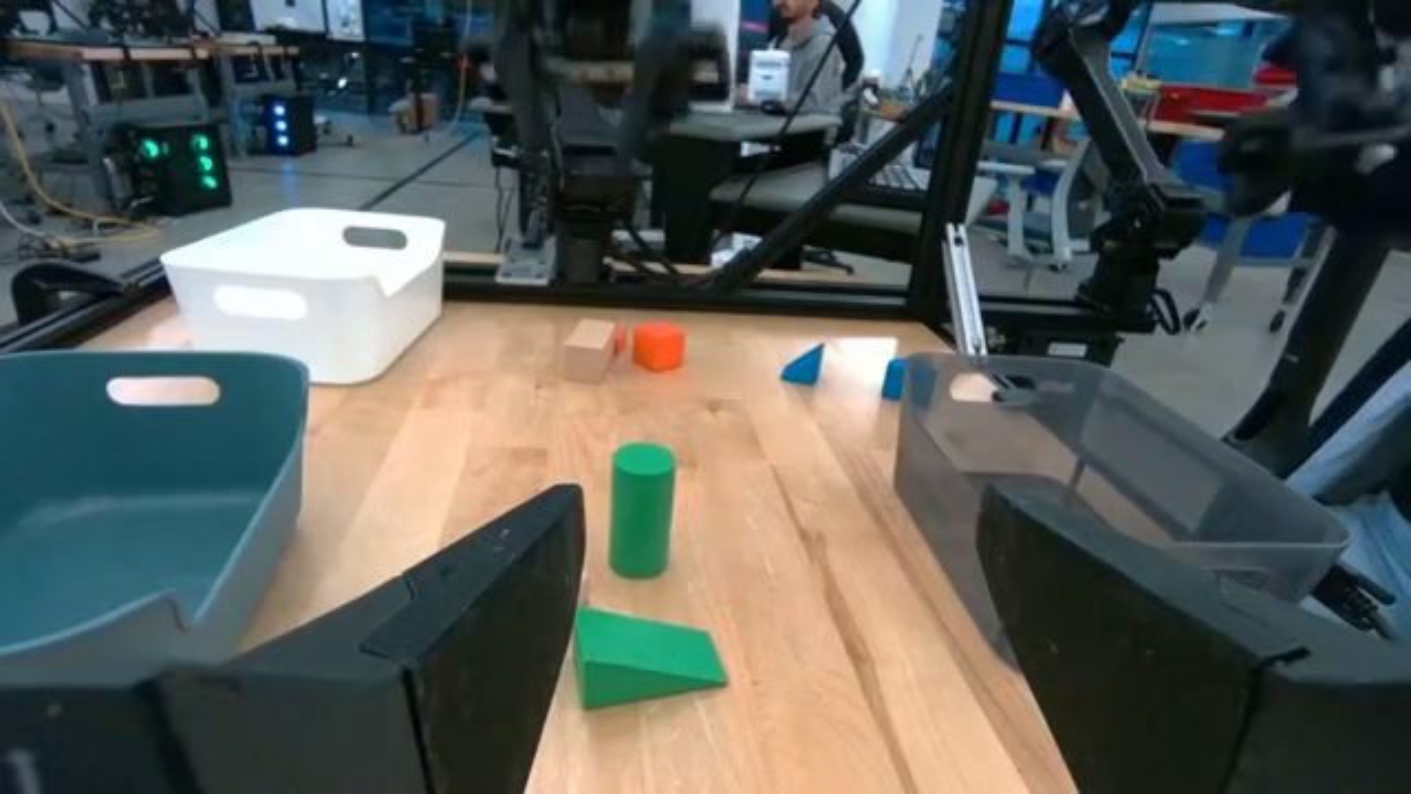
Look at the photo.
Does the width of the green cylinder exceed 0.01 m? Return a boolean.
true
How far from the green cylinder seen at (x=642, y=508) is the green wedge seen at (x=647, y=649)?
~0.066 m
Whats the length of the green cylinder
~0.065 m
